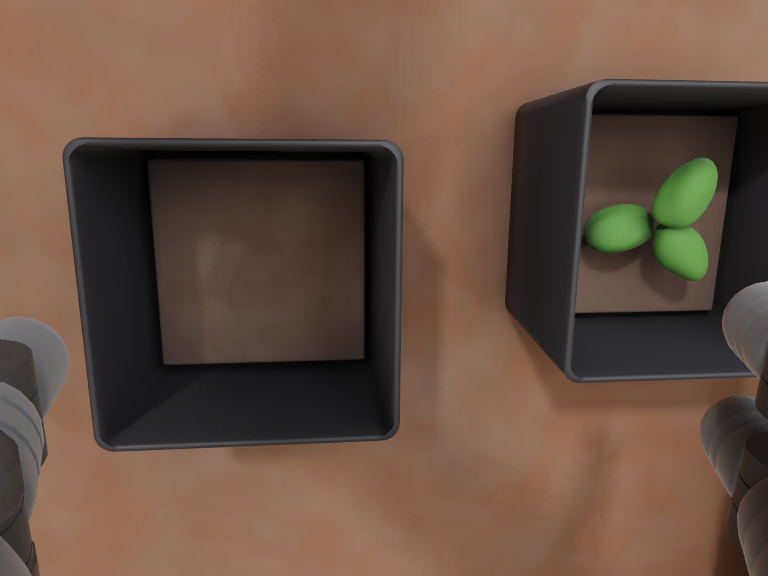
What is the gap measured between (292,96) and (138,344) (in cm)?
18.9

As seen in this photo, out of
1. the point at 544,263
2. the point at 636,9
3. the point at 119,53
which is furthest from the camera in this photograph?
the point at 636,9

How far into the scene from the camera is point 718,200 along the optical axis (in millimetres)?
420

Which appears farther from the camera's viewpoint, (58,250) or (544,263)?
(58,250)

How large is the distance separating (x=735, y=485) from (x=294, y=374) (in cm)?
30.8

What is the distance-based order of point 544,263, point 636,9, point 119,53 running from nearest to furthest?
point 544,263 < point 119,53 < point 636,9

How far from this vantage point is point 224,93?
1.331 feet

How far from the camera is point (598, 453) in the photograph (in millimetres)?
498

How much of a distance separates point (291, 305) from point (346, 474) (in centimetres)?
15.6

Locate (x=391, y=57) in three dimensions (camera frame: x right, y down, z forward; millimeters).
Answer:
(5, -155, 411)

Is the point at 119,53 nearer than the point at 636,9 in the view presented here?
Yes

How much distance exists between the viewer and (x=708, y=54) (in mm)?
432

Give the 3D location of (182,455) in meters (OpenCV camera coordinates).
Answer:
(-0.152, 0.127, 0.462)

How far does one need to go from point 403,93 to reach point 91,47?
20.3 centimetres

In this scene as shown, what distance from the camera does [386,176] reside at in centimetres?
33.3

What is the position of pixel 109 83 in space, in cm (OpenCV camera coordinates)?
(-17.8, -13.3, 39.7)

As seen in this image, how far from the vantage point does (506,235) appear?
44.8 centimetres

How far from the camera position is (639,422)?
495mm

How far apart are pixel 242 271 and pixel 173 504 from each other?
20.4 cm

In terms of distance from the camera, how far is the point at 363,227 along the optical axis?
400 mm

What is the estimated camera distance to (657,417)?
0.496 metres

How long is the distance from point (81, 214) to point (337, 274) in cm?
16.1

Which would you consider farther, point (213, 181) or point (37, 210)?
point (37, 210)
